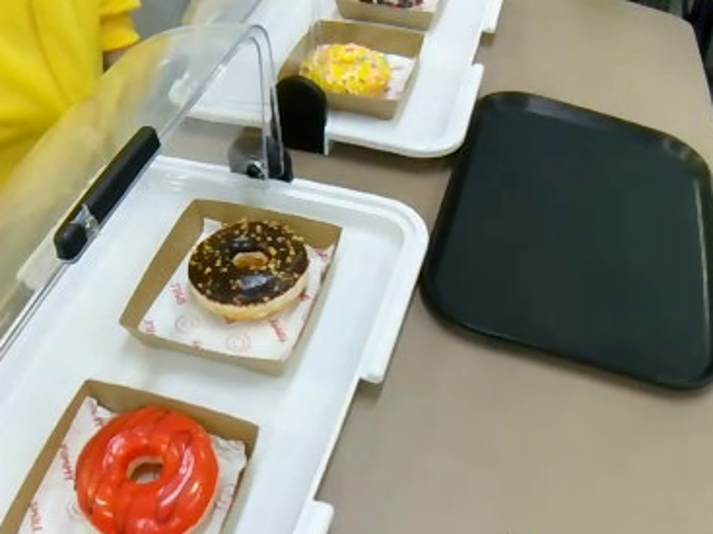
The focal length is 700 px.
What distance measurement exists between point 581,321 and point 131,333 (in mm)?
351

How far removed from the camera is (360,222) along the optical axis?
589mm

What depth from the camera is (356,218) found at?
1.936 feet

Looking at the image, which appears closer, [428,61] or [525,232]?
[525,232]

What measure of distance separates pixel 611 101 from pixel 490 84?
0.144 meters

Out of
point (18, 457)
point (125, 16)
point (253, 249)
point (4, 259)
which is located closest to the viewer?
point (4, 259)

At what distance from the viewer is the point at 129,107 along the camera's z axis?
424mm

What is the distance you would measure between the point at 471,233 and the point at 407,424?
200mm

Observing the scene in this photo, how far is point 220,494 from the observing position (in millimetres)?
421

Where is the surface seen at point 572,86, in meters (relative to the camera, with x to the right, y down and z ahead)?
(0.257, -0.218, 0.795)

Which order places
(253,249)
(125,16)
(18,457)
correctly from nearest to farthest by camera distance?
(18,457)
(253,249)
(125,16)

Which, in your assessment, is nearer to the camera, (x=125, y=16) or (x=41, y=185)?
(x=41, y=185)

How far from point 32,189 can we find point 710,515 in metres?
0.497

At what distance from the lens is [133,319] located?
0.504 metres

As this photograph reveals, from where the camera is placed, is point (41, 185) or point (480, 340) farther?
point (480, 340)

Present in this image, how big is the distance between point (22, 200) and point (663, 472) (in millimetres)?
462

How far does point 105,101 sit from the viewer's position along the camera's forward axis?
0.441 meters

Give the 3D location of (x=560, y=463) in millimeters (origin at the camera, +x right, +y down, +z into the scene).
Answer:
(144, 131, 460)

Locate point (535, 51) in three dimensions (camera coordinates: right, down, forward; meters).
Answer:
(0.228, -0.275, 0.847)

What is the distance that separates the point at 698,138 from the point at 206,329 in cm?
59.4

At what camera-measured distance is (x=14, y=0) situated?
560 millimetres

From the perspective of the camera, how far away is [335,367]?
49.7 cm

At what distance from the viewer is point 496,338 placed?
0.529 meters
